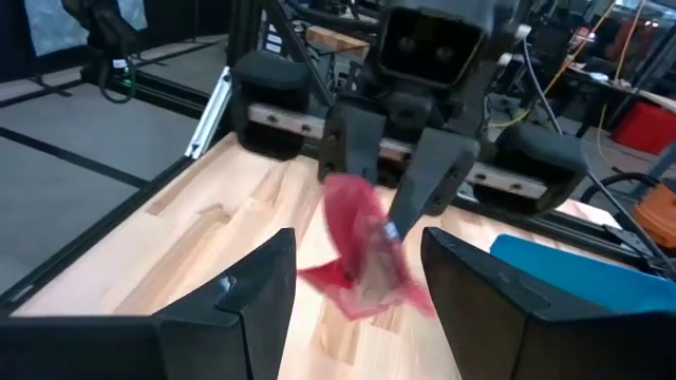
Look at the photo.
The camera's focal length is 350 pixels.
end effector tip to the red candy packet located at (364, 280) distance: 1.9 cm.
